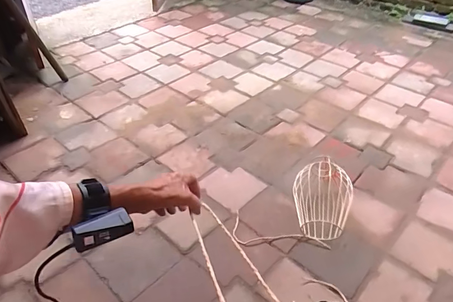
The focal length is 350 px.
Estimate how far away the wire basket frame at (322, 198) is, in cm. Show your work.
Endpoints: (323, 156), (323, 241)
Physical span ≈ 26.4 cm
Span in the image = 241 - 156 = 85 px
Depth = focal length × physical span / span in the image = 350 × 26.4 / 85 = 108.7 cm
